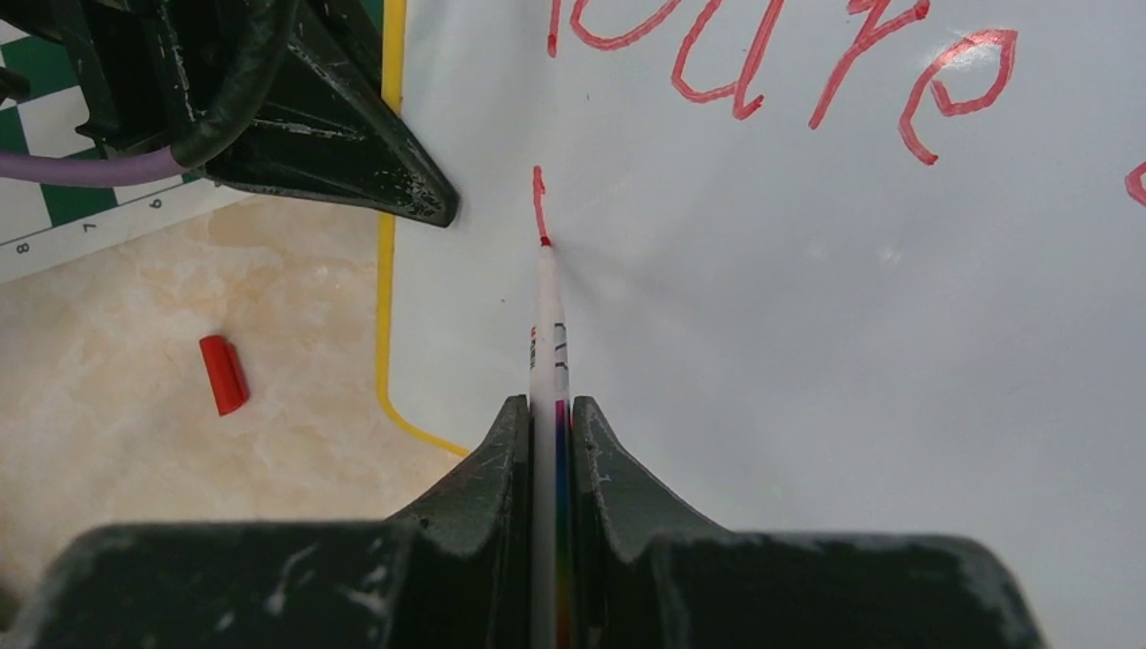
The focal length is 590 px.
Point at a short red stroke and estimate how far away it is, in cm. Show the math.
Pixel: (992, 37)
Edges: (932, 61), (980, 109)
Size in pixels = sqrt((980 - 932)^2 + (109 - 61)^2) = 68 px
Actual size ≈ 1.6 cm
Distance from the camera = focal length * actual size / size in pixels = 590 * 1.6 / 68 = 13.9 cm
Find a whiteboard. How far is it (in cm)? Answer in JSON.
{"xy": [853, 284], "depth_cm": 17.3}
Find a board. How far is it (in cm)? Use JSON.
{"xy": [61, 222], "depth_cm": 31.7}
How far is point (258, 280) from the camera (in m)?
0.32
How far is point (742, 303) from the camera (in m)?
0.19
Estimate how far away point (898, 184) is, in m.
0.15
